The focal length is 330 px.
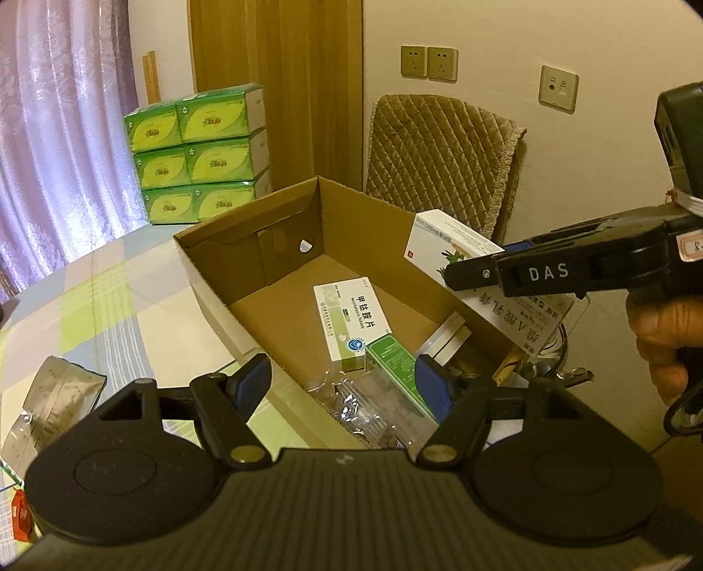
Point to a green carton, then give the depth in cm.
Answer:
[396,364], 27.9 cm

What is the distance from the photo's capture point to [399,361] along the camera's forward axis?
0.281m

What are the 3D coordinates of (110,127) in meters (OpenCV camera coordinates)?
(-0.988, -0.645, 1.004)

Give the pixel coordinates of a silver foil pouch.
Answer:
[48,400]

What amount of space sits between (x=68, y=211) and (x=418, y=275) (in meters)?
1.494

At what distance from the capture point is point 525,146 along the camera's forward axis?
0.619 metres

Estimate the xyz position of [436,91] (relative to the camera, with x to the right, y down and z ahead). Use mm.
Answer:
(230, -479, 710)

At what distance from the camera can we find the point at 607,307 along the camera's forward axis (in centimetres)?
61.0

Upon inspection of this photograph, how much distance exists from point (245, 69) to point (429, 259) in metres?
0.657

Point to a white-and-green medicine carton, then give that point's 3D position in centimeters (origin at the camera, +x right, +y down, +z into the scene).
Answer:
(347, 325), at (0.3, 4.9, 36.0)

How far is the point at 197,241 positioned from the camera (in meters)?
0.347

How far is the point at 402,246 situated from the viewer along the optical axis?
37.4 cm

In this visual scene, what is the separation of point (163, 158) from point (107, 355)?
1.231ft

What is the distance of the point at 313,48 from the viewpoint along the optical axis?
0.688 metres

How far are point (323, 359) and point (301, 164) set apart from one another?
0.645 metres

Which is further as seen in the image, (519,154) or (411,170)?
(411,170)

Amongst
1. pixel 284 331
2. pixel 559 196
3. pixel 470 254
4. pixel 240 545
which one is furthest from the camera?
pixel 559 196

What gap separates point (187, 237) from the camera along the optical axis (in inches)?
13.23

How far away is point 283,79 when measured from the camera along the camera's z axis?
683 mm
